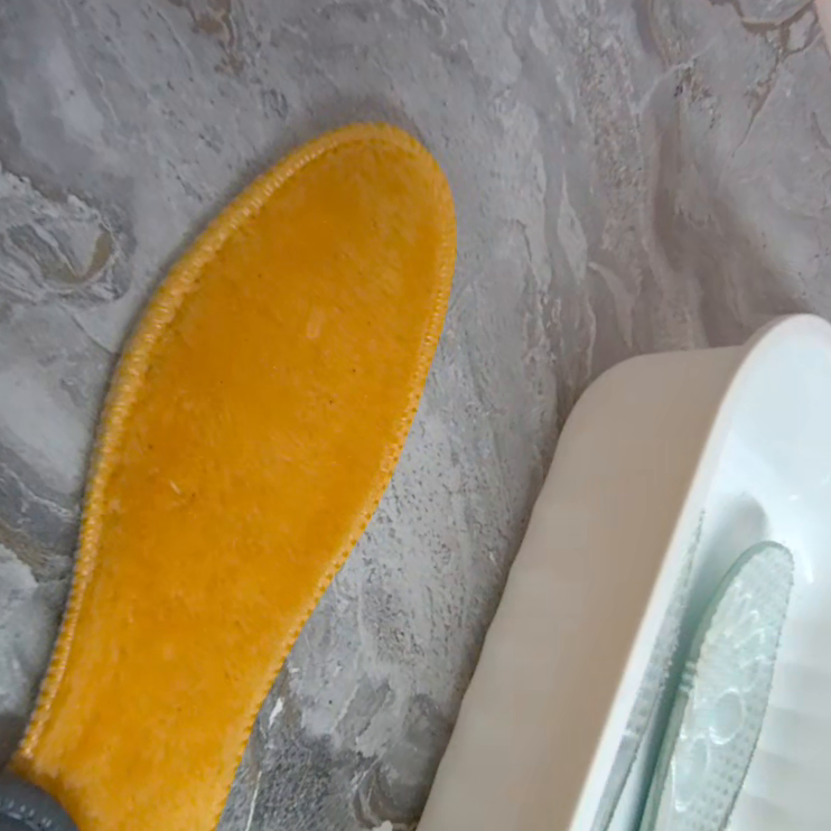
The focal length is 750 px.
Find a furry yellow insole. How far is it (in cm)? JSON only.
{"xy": [278, 354], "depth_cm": 18.8}
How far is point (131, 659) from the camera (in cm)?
17.4
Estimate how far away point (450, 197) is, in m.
0.210
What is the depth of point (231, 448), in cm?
18.3
